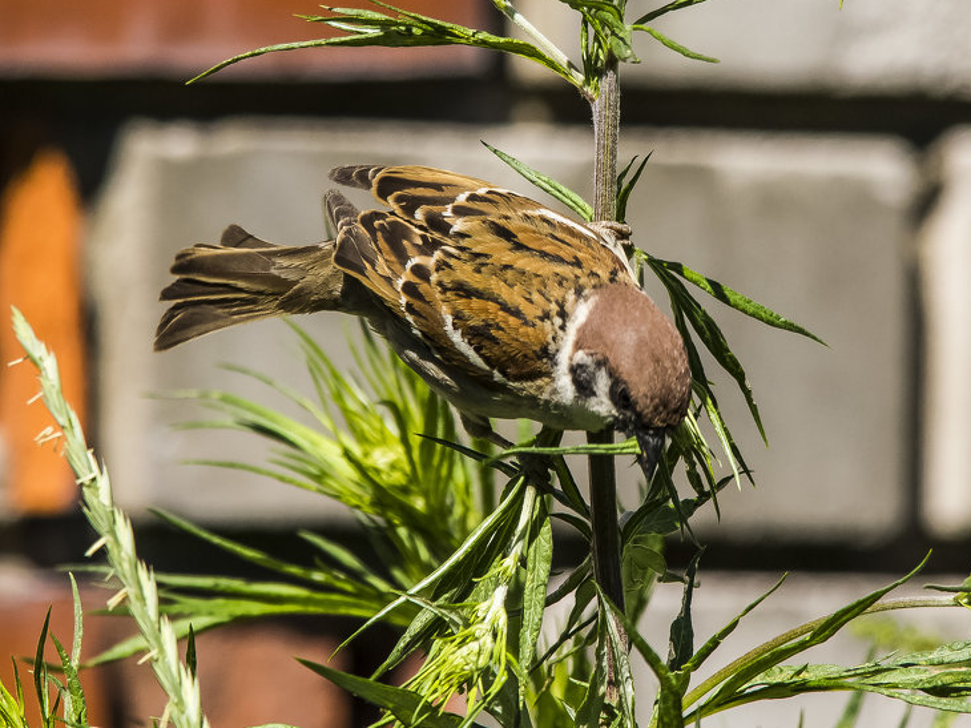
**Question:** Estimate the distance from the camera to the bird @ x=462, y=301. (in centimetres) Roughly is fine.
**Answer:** 45

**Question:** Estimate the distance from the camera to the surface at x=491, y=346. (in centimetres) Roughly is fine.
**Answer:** 43

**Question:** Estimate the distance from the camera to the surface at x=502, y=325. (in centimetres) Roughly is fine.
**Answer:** 42

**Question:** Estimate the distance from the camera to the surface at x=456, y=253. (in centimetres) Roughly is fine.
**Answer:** 45

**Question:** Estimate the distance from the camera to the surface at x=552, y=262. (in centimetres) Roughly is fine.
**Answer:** 45

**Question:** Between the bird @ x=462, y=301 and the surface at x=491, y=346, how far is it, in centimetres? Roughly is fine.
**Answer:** 2

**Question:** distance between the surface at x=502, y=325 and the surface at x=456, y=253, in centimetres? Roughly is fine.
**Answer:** 3

